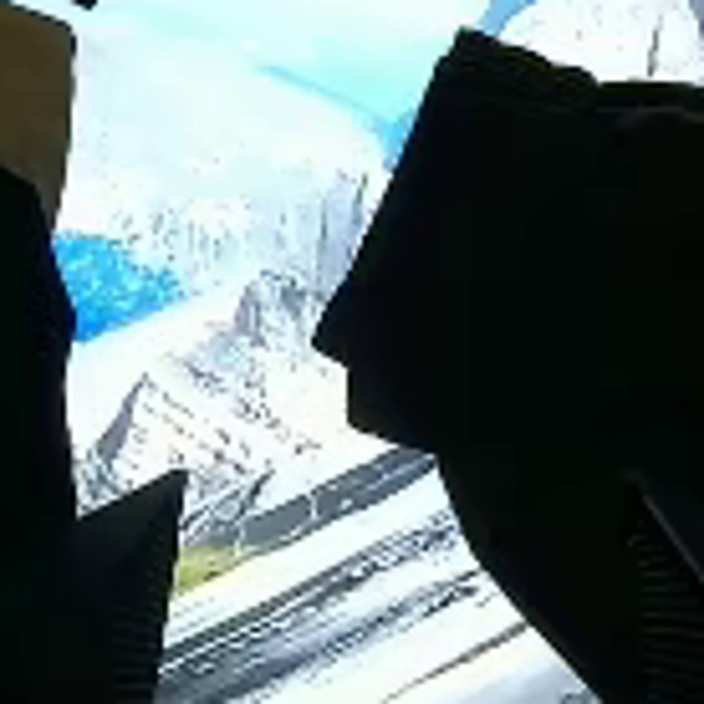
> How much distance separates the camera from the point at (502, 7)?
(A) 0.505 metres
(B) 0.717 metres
A
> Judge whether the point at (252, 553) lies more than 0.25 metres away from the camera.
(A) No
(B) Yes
B
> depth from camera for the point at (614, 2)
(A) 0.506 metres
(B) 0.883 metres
A
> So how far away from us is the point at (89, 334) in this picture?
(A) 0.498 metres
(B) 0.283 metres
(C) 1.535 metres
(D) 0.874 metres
A
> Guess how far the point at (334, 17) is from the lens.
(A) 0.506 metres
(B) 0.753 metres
A
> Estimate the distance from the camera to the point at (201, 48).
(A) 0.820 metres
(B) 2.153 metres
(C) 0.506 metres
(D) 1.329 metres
C
